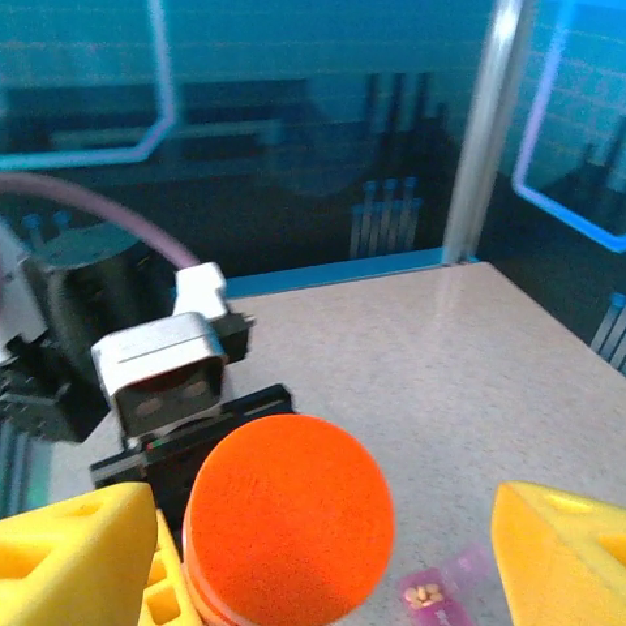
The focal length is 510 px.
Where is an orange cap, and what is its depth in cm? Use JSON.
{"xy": [290, 521], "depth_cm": 12.0}
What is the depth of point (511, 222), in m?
0.842
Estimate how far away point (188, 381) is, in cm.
18.6
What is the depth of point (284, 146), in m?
0.746
